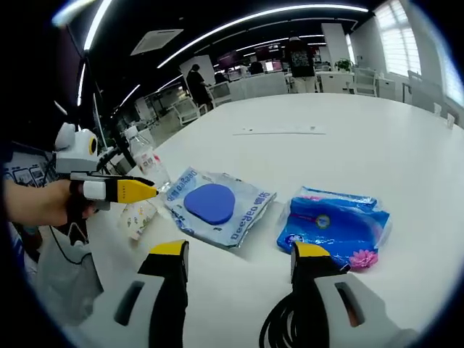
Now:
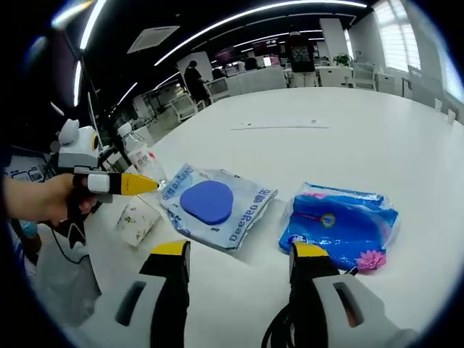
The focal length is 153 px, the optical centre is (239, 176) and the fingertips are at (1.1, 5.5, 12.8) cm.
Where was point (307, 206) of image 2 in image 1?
[303, 208]
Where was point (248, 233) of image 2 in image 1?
[249, 232]
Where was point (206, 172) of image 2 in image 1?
[209, 175]
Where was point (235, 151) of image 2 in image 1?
[237, 155]
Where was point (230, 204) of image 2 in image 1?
[232, 206]
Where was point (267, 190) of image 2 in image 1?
[267, 193]
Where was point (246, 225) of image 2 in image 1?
[247, 224]
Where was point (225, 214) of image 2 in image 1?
[227, 214]
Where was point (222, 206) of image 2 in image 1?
[225, 207]
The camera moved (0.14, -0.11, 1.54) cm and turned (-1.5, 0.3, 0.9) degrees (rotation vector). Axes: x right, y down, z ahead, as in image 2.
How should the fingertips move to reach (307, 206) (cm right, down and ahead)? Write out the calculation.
In image 1: (303, 208)
Lens distortion: small
Corrected for the turn = (303, 208) rotated by (1.5, -0.3, -0.9) degrees = (302, 203)
Disparity in x = 302 - 307 = -5 px, too small to triangulate
Estimated depth: about 15.2 cm
Right of the camera: about 7.4 cm
Down from the camera: about 3.3 cm
Offset = (right, down, depth) - fingertips = (7.4, 3.3, 15.2) - (1.1, 5.5, 12.8) = (6.3, -2.2, 2.4) cm
Between the fingers? no
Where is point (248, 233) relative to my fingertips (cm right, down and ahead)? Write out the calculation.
In image 1: (249, 232)
Lens distortion: small
Corrected for the turn = (249, 232) rotated by (1.5, -0.3, -0.9) degrees = (249, 227)
Disparity in y = 227 - 233 = -6 px, too small to triangulate
Estimated depth: about 18.7 cm
Right of the camera: about 1.2 cm
Down from the camera: about 7.4 cm
Offset = (right, down, depth) - fingertips = (1.2, 7.4, 18.7) - (1.1, 5.5, 12.8) = (0.1, 1.9, 5.9) cm
Between the fingers? no
